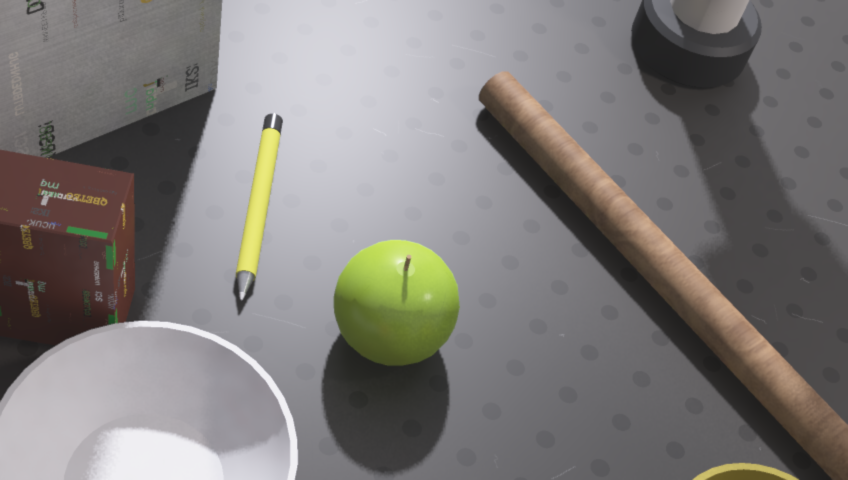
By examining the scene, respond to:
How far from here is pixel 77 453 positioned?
60.1cm

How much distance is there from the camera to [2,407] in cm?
57.3

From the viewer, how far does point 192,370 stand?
619mm

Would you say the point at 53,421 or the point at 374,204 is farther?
the point at 374,204

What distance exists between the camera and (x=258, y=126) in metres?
0.745

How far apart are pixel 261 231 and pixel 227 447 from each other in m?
0.128

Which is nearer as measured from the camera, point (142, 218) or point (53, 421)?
point (53, 421)

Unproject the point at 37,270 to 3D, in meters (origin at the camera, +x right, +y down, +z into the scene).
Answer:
(-0.174, 0.014, 0.588)

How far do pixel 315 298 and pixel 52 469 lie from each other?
161 mm

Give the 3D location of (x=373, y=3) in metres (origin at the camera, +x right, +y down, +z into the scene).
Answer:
(-0.032, -0.149, 0.823)

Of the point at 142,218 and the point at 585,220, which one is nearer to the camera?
the point at 142,218

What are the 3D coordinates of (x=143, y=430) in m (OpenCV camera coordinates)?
(-0.132, 0.090, 0.614)

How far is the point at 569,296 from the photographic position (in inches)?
27.94

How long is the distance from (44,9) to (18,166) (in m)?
0.088

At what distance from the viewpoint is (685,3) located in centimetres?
80.1

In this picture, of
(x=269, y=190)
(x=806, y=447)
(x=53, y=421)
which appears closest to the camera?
(x=53, y=421)

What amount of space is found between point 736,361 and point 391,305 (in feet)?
0.626

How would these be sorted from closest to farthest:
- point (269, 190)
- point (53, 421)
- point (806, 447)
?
point (53, 421), point (806, 447), point (269, 190)

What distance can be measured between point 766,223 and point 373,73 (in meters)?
0.250

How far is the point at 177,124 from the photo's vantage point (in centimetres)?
73.6

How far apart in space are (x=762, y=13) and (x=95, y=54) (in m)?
0.455

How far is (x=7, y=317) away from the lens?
0.621 metres

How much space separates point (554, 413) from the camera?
663 mm
